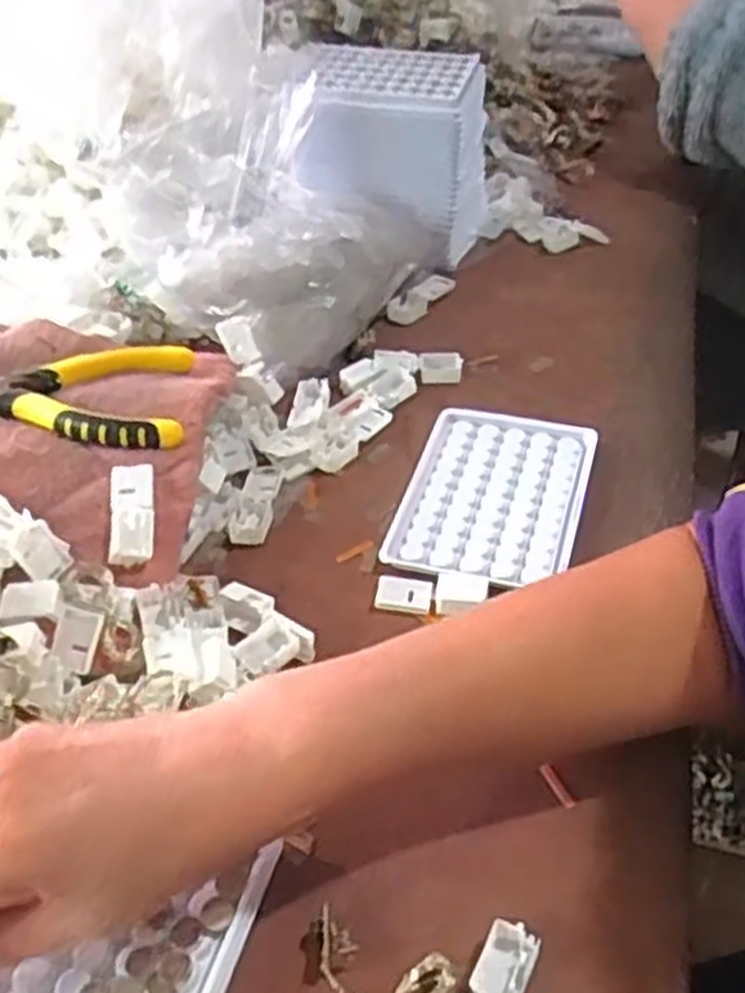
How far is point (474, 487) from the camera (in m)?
0.508
